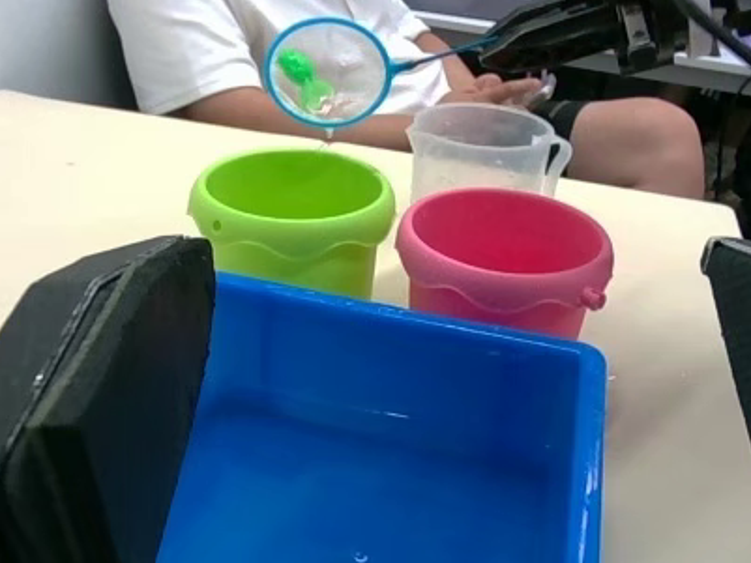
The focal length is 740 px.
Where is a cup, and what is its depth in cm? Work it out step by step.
Pixel: (482, 156)
Opposite edges: (415, 153), (570, 146)
Span in the image = sqrt((570 - 415)**2 + (153 - 146)**2) = 155 px
True span ~ 9.3 cm
Depth = focal length * true span / span in the image = 740 * 9.3 / 155 = 44.4 cm
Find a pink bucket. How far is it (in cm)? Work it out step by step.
Pixel: (545, 285)
Opposite edges: (398, 238), (608, 277)
Span in the image = sqrt((608 - 398)**2 + (277 - 238)**2) = 214 px
True span ~ 10.6 cm
Depth = focal length * true span / span in the image = 740 * 10.6 / 214 = 36.7 cm
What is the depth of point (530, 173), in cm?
42.6
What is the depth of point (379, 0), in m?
1.025
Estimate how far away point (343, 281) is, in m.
0.396
